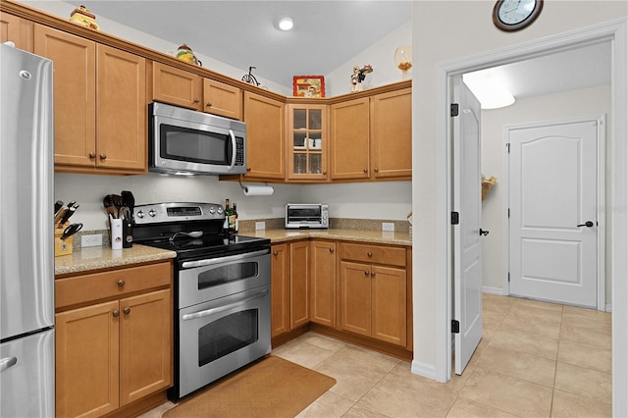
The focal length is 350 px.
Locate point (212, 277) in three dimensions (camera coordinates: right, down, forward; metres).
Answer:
(-0.67, 0.45, 2.28)

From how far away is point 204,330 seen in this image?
2238 millimetres

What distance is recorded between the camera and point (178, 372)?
2.10 m

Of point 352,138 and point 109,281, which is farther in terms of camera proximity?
point 352,138

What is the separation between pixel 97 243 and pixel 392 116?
2.50 meters

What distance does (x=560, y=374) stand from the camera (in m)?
2.45

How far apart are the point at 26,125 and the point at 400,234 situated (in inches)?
108

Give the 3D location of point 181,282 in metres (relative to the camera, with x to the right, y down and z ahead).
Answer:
(-0.80, 0.44, 2.10)

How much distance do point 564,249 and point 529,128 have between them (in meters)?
1.50

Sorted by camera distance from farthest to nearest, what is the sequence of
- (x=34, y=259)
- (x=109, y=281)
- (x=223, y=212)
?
1. (x=223, y=212)
2. (x=109, y=281)
3. (x=34, y=259)

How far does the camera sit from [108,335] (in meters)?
1.81

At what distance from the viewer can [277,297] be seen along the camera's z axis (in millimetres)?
2844

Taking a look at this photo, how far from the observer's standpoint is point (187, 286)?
2123mm

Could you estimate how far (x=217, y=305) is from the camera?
90.0 inches

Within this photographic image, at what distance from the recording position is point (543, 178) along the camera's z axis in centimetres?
417

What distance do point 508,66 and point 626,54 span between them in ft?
5.70

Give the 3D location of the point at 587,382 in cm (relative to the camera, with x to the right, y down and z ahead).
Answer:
(184, 117, 234)

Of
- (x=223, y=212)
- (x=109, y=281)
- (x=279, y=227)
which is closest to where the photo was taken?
(x=109, y=281)

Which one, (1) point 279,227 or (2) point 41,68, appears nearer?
(2) point 41,68

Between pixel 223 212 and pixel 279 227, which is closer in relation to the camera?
pixel 223 212

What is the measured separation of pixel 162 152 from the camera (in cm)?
236

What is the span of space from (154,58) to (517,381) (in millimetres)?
3306

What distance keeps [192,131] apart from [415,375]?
237 cm
